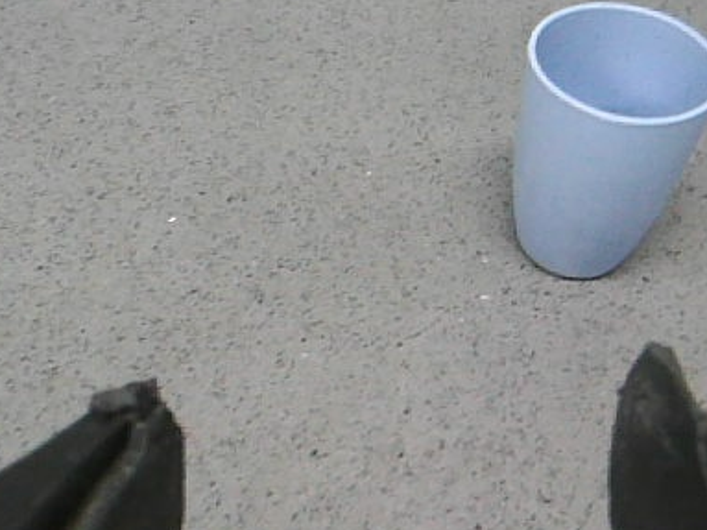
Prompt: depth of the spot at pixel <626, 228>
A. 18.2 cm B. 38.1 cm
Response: B

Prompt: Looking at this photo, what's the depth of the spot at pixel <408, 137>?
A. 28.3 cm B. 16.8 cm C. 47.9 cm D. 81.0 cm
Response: C

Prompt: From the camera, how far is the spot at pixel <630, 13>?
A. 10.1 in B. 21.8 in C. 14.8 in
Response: C

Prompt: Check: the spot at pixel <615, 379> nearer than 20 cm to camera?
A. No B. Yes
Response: A

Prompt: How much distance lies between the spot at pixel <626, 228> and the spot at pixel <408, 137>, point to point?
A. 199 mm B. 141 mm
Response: B

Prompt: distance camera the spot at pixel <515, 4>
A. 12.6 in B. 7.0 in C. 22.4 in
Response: C

